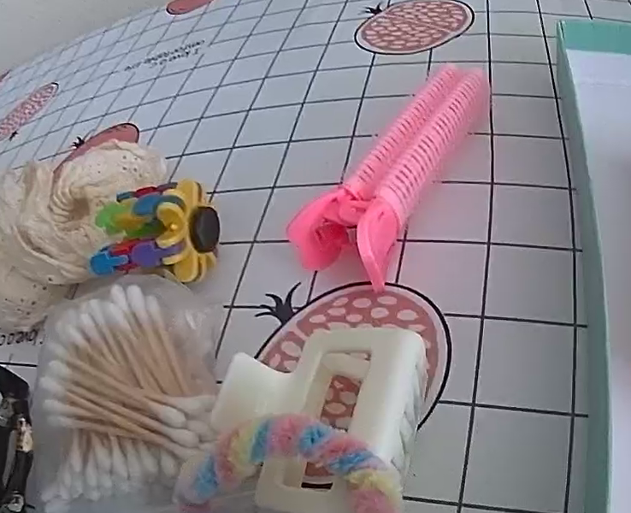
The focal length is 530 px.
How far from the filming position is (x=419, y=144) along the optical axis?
7.04 inches

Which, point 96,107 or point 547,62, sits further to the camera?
point 96,107

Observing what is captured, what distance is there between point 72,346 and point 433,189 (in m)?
0.140

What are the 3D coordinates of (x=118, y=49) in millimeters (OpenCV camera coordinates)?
(-162, -184, 400)

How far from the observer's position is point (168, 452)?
5.35 inches

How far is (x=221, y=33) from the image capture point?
343mm

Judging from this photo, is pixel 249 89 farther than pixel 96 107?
No

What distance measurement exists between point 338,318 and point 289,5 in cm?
26.3

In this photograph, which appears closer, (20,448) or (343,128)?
(20,448)

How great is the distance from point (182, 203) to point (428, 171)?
0.086 meters

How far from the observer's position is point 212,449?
4.45 inches

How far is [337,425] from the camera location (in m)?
0.124

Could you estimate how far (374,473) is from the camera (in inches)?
3.91

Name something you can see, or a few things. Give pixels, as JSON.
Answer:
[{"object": "teal-rimmed tray", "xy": [599, 405]}]

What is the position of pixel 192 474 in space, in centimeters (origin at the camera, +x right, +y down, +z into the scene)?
(-3.0, 5.0, 11.4)

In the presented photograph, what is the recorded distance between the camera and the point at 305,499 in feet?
0.370

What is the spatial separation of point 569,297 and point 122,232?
0.512ft

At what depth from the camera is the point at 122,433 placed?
0.464 ft
